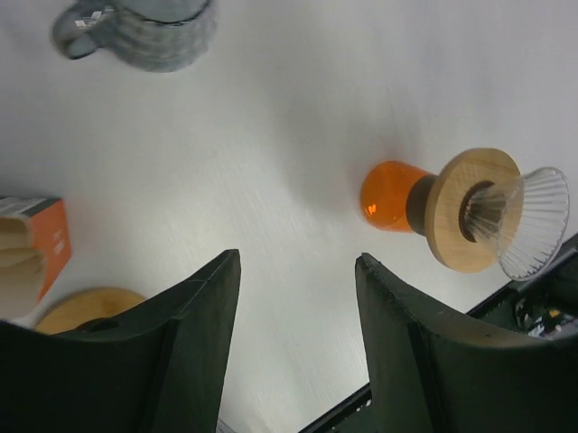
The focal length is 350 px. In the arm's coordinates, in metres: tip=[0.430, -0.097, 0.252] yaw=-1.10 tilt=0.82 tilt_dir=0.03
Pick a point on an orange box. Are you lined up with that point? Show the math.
Orange box: pixel (34, 243)
Spot straight below the gripper: (203, 205)
Gap right in the picture ≈ -0.123 m
Gap up in the picture ≈ -0.007 m
Picture right, in the arm's axes = (cos(yaw), sin(yaw)) = (cos(-1.10), sin(-1.10)) = (0.454, -0.891)
Picture up, in the arm's axes = (-sin(yaw), cos(yaw)) = (0.891, 0.454)
Move = gap right * picture right + gap up * picture up = -0.123 * (0.454, -0.891) + (-0.007) * (0.891, 0.454) = (-0.062, 0.106) m
Target = tip + move = (0.430, -0.097) + (-0.062, 0.106) = (0.368, 0.009) m
Distance to move = sqrt((-0.062)^2 + 0.106^2) = 0.123 m
Lined up (within 0.02 m)? 0.123 >= 0.02, so no
